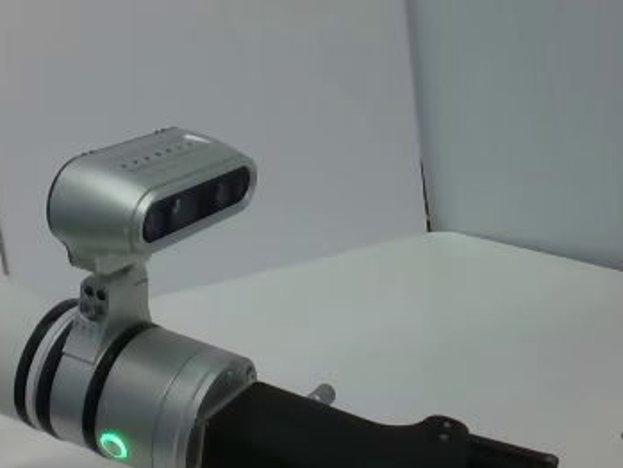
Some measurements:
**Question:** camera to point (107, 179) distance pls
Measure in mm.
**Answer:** 412 mm.

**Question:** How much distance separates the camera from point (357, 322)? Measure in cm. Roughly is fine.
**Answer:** 79 cm.

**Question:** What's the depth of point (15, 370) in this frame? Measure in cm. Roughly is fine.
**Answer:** 45 cm.

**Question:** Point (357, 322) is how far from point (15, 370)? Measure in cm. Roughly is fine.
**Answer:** 37 cm.

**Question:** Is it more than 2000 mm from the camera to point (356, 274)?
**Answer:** No.

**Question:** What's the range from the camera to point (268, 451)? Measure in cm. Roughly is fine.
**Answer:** 41 cm.

